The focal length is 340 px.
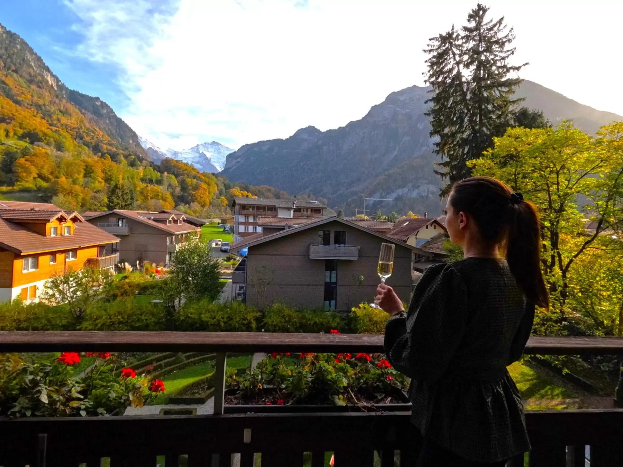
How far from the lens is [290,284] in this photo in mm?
18724

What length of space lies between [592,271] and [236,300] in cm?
1523

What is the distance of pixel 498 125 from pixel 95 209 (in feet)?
195

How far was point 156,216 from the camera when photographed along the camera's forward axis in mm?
40091

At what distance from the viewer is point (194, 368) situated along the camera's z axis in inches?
487

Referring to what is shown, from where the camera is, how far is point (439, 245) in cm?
2402

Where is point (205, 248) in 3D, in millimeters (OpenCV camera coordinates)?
(-6343, 873, 20413)

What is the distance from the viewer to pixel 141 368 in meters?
11.3

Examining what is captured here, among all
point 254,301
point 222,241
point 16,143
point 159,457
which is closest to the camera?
point 159,457

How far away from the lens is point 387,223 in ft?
119

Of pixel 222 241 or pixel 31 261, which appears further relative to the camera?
pixel 222 241

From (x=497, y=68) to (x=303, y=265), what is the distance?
1306 centimetres

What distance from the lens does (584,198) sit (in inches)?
438

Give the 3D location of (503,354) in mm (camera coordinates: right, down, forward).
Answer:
(634, 401, 1141)

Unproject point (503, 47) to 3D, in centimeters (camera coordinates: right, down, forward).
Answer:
(852, -826, 1534)

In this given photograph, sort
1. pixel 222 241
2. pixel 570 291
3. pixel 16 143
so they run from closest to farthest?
pixel 570 291 < pixel 222 241 < pixel 16 143

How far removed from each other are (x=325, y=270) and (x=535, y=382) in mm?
10532

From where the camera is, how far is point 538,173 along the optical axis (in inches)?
402

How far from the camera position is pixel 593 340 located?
1740 mm

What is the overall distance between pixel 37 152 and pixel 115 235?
50.6 meters

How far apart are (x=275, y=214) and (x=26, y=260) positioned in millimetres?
36988

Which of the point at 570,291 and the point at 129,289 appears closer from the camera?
the point at 570,291

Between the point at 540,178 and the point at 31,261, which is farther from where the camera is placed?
the point at 31,261
